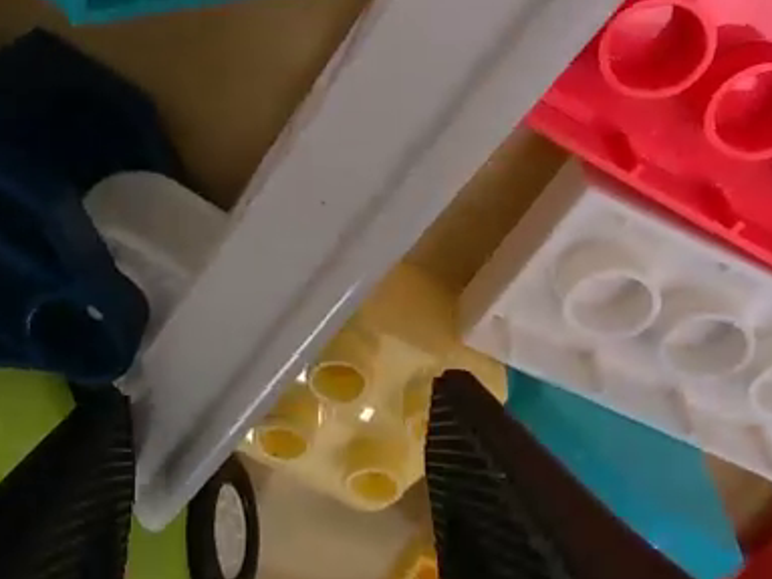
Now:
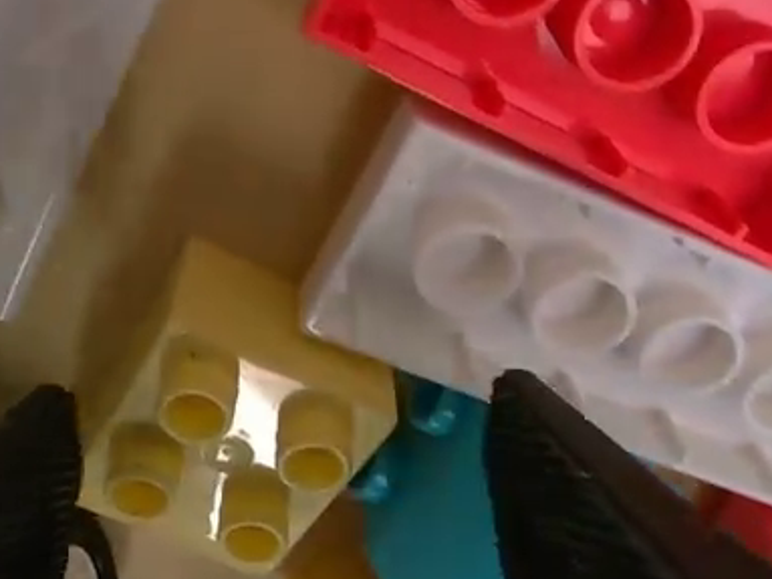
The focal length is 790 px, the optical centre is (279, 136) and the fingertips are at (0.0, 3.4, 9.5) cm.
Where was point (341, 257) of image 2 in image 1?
[506, 287]
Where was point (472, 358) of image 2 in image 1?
[602, 371]
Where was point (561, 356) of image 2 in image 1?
[678, 377]
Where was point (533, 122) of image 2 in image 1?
[662, 178]
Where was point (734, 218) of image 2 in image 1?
out of view
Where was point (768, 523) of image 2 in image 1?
out of view
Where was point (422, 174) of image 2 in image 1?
[585, 228]
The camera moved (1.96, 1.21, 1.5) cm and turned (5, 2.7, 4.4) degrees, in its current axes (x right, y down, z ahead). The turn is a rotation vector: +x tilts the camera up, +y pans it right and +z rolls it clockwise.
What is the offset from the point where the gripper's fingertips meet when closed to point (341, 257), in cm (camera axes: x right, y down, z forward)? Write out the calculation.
Same point in image 1: (506, 287)
Lens distortion: small
Corrected for the turn = (506, 287) rotated by (-5, -2.7, -4.4) degrees = (484, 341)
Disparity in x = 484 − 341 = 143 px
Pixels from centre = 484 − 279 = 205 px
Depth = (focal length × move right − pixels from centre × move ahead) / disparity = (790 × 1.96 − 205 × 1.5) / 143 = (1548.4 − 307.5) / 143 = 1240.9 / 143 = 8.7 cm
Right of the camera = (x − centre x) × depth / focal length = (341 − 279) × 8.7 / 790 = 0.7 cm
Down from the camera = (y − centre y) × depth / focal length = (257 − 136) × 8.7 / 790 = 1.3 cm
From the fingertips = (right, down, depth) − fingertips = (0.7, 1.3, 8.7) − (0.0, 3.4, 9.5) = (0.7, -2.1, -0.8) cm
Is that point where the fingertips would close? no
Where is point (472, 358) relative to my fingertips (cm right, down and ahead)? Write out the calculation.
Same point in image 1: (602, 371)
Lens distortion: small
Corrected for the turn = (602, 371) rotated by (-5, -2.7, -4.4) degrees = (588, 418)
Disparity in x = 588 − 472 = 116 px
Pixels from centre = 588 − 279 = 309 px
Depth = (focal length × move right − pixels from centre × move ahead) / disparity = (790 × 1.96 − 309 × 1.5) / 116 = (1548.4 − 463.5) / 116 = 1084.9 / 116 = 9.4 cm
Right of the camera = (x − centre x) × depth / focal length = (472 − 279) × 9.4 / 790 = 2.3 cm
Down from the camera = (y − centre y) × depth / focal length = (358 − 136) × 9.4 / 790 = 2.6 cm
From the fingertips = (right, down, depth) − fingertips = (2.3, 2.6, 9.4) − (0.0, 3.4, 9.5) = (2.3, -0.8, -0.1) cm
Is that point where the fingertips would close? maybe
